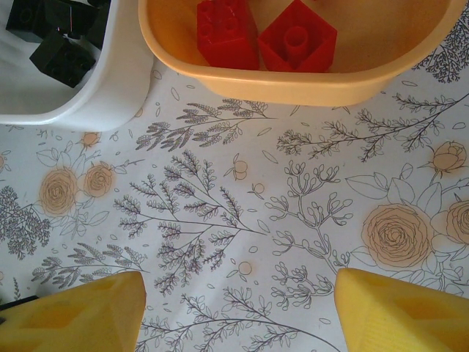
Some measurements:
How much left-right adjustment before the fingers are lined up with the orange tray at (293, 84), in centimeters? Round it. right by 3 cm
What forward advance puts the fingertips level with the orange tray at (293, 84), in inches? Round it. 3 in
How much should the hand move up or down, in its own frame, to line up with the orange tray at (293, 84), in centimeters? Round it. up by 5 cm
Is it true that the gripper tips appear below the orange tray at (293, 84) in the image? yes
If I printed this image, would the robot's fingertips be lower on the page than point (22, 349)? no
